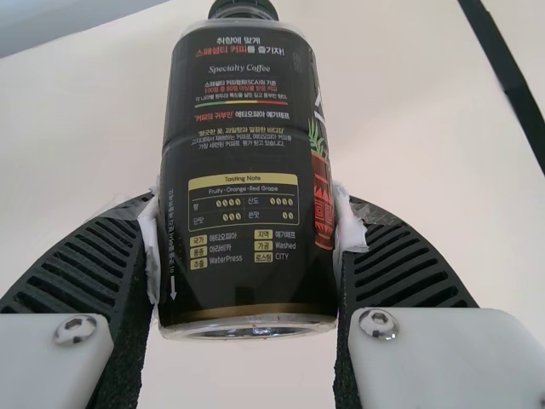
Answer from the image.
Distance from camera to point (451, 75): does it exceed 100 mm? yes
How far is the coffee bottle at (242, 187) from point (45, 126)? 27.7 cm
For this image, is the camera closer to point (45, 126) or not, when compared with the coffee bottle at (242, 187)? no
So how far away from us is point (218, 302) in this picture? 8.7 cm
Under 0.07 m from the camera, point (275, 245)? no
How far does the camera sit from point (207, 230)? 9.2 cm
